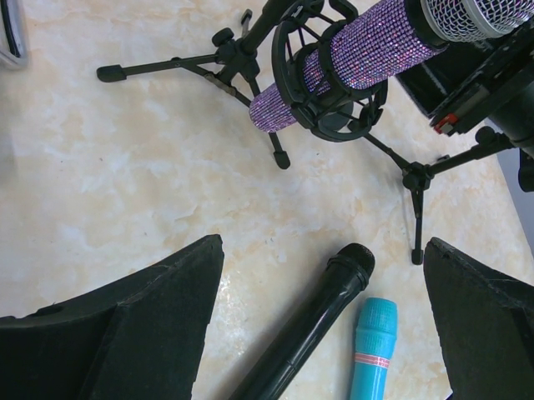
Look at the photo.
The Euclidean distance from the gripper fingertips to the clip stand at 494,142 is 343 millimetres.
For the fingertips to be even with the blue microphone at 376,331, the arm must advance 59 millimetres.
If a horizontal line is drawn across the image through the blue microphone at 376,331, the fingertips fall above it.
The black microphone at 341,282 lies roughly 233 millimetres from the fingertips.
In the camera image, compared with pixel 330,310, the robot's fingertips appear higher.
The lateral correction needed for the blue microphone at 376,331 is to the right.
